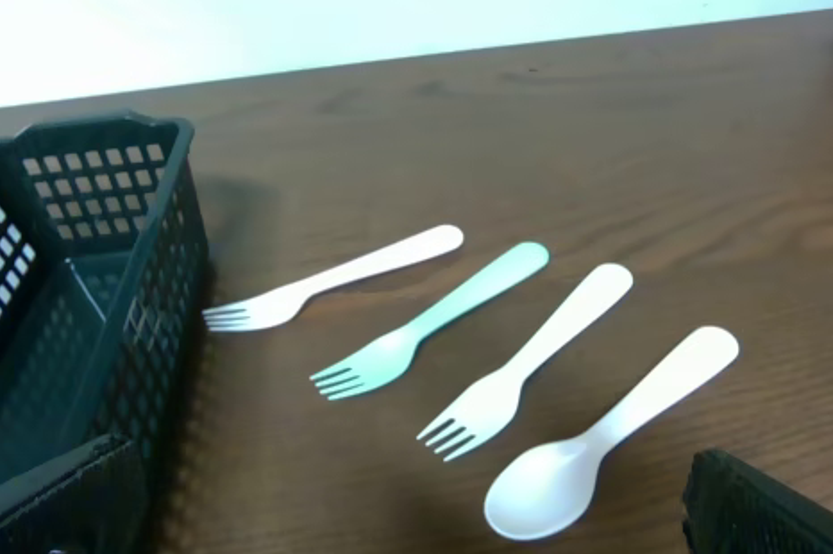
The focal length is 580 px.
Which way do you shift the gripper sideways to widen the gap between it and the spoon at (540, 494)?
Left.
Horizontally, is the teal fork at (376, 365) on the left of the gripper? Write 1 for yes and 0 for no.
1
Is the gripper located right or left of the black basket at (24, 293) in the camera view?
Right.
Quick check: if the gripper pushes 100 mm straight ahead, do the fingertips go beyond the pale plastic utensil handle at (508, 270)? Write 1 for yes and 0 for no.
0
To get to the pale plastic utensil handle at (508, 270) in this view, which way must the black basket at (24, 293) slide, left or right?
Right.
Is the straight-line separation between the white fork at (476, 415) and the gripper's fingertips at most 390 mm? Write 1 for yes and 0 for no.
1
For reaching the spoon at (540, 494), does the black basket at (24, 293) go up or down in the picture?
Down.
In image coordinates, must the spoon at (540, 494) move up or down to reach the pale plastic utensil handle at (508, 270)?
Up.
